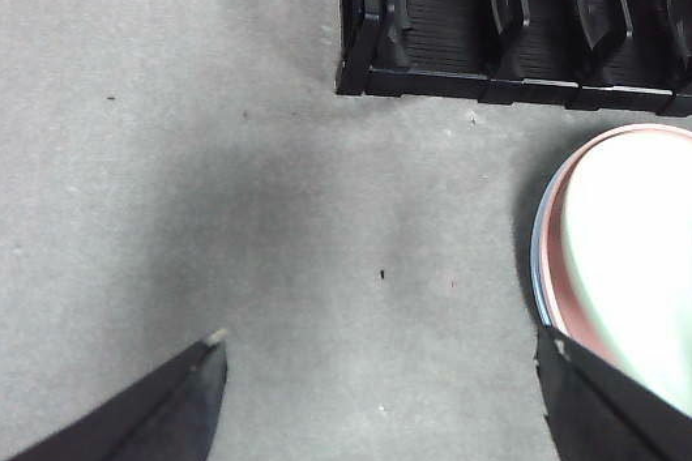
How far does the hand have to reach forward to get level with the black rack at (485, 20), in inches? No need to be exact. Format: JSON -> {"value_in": 12}
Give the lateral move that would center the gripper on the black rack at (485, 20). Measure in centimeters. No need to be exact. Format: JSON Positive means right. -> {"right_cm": 7}
